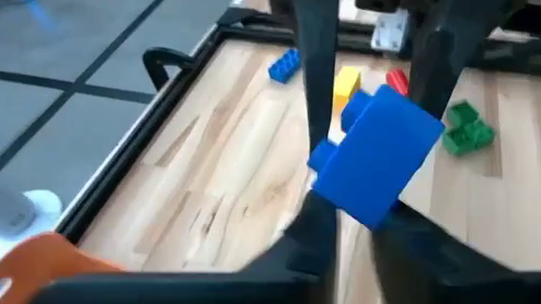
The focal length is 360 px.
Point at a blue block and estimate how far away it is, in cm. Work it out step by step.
Position in the image: (365, 167)
Edge pixels: (335, 204), (408, 99)
Apparent size = sqrt((408 - 335)^2 + (204 - 99)^2) = 128 px
True size ≈ 3.2 cm
Depth = focal length * true size / apparent size = 360 * 3.2 / 128 = 9.0 cm
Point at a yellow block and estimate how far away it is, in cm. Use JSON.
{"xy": [347, 80], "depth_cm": 54.3}
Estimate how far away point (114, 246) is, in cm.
41.7
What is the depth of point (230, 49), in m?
0.651
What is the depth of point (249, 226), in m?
0.426
